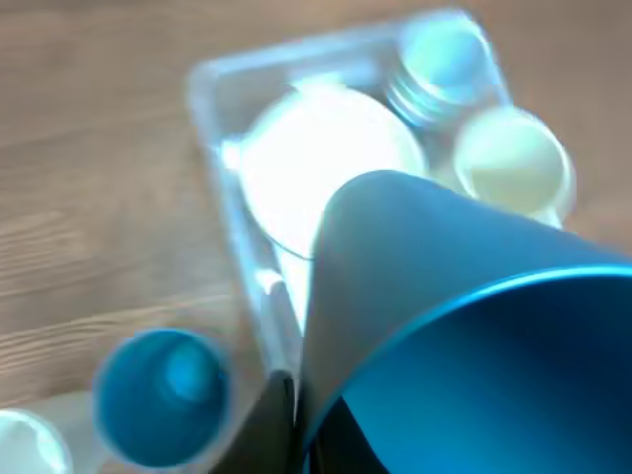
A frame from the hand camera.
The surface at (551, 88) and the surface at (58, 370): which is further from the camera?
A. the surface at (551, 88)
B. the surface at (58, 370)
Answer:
A
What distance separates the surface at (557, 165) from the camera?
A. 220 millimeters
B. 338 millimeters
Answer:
B
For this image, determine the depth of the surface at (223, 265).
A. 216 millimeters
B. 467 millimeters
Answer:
B
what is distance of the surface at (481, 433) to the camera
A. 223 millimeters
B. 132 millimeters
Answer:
B
